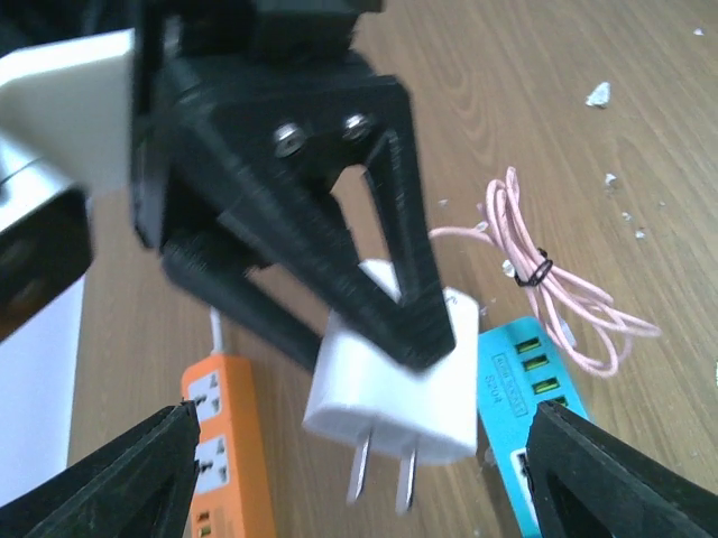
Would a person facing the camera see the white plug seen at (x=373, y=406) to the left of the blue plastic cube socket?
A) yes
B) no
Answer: B
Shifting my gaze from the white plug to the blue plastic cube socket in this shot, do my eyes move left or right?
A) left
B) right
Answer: B
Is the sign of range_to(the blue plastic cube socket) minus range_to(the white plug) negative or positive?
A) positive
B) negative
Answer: A
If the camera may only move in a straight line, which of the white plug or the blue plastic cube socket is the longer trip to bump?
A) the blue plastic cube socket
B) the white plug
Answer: A
